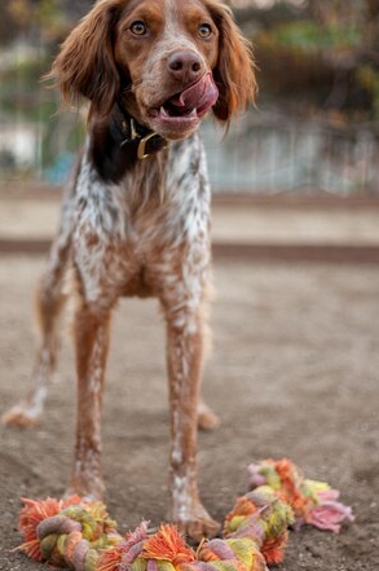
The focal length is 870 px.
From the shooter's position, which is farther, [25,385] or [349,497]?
[25,385]

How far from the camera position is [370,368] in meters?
3.92

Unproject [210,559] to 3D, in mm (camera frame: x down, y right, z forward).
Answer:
(629, 47, 2000)

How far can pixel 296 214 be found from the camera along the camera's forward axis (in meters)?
7.68

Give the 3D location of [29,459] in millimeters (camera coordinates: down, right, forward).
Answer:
(567, -525, 2827)

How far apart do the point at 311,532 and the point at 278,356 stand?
1721 millimetres

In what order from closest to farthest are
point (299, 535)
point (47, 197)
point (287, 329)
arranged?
point (299, 535), point (287, 329), point (47, 197)

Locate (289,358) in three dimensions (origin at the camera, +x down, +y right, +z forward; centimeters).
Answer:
(34, 46, 406)

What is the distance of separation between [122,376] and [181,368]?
127cm

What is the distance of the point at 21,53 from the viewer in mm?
9426

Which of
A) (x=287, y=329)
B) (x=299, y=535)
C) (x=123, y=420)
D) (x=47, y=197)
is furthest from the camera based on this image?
(x=47, y=197)

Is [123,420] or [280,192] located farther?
[280,192]

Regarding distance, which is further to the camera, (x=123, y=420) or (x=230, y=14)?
(x=123, y=420)

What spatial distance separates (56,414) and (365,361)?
151cm

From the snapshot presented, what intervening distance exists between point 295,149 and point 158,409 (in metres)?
6.33

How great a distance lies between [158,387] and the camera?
362 centimetres

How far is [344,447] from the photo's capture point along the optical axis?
3.01 meters

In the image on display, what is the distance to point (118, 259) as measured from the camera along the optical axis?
8.25 feet

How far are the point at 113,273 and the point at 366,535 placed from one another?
1.01m

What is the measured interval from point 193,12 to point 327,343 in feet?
7.43

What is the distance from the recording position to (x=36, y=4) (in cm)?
892

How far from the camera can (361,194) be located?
8.45m

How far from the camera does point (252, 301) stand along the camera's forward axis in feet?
16.9
